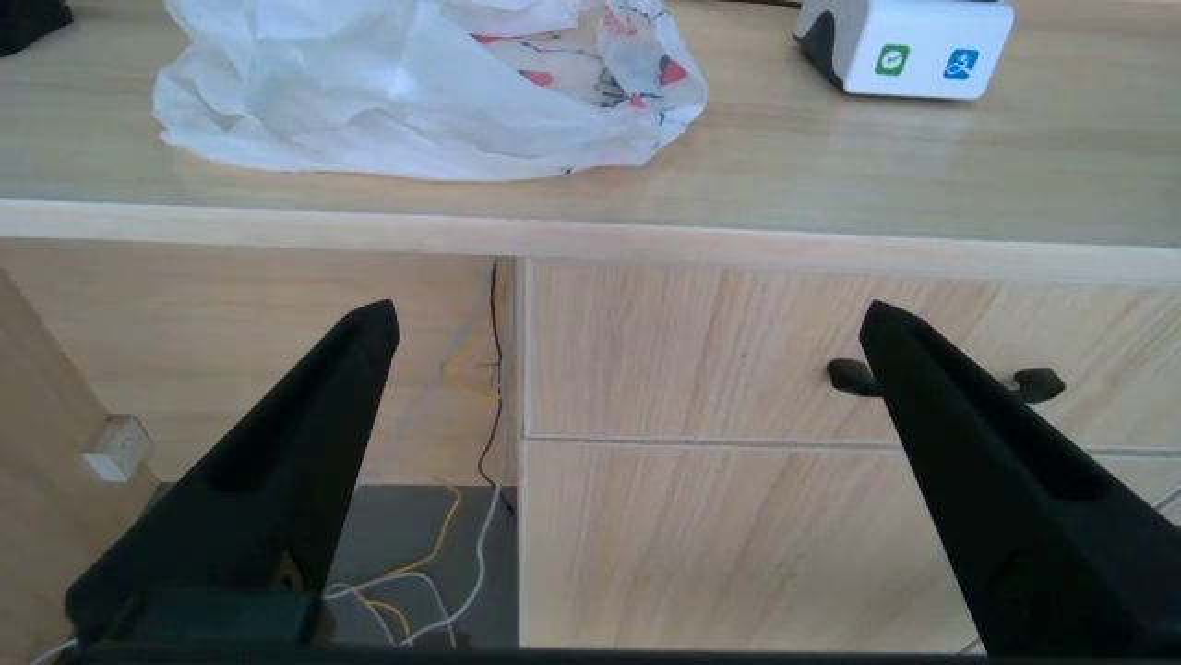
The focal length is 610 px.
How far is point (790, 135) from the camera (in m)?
0.325
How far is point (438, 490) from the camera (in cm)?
118.0
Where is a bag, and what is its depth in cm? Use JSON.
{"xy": [425, 84], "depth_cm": 20.3}
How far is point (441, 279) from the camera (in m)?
0.857
